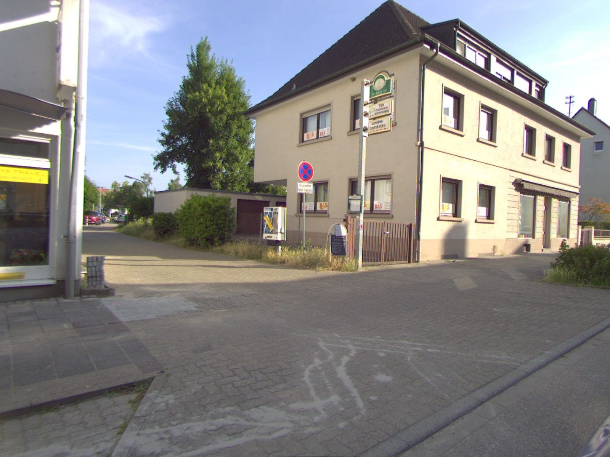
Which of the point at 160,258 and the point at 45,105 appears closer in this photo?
the point at 45,105

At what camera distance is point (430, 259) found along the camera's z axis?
43.0 feet

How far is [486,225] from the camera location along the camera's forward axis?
607 inches

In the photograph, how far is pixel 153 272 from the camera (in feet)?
30.9

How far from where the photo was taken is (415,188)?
1260 centimetres

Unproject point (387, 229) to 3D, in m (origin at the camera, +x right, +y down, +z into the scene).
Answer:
(3.02, 0.04, 13.61)

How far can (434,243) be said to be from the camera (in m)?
13.3

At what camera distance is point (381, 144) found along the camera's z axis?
13.8 metres

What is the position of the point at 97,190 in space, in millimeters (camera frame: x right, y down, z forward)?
(-26186, -4651, 48789)

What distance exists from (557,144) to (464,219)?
400 inches

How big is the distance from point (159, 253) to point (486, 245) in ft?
42.0

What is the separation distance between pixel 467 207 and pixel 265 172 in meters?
10.5

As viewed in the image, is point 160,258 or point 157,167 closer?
point 160,258

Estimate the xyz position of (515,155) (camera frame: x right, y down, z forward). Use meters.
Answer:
(9.65, -3.21, 16.94)

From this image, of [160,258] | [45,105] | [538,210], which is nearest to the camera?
[45,105]

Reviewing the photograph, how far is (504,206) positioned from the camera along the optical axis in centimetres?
1635

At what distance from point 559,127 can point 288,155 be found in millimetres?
14860

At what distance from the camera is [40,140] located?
19.9 feet

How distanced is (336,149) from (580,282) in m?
9.73

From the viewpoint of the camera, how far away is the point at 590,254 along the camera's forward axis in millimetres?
10519

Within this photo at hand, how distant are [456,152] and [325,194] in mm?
5773

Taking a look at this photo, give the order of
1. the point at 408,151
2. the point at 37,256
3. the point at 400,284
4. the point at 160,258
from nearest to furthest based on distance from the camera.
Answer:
the point at 37,256, the point at 400,284, the point at 160,258, the point at 408,151
